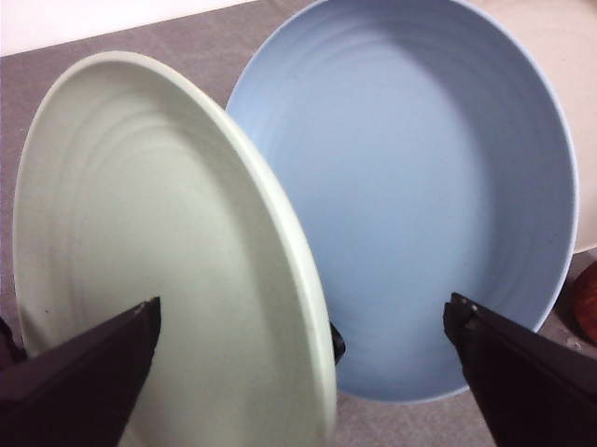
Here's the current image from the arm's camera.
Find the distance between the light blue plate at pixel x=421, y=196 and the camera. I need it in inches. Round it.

8 in

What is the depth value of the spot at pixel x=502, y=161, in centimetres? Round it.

17 cm

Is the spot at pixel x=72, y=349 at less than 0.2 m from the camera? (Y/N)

Y

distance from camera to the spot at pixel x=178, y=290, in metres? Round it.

0.17 m

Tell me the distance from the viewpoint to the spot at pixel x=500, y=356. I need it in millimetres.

87 mm

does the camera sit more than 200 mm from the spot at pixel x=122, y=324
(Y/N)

N

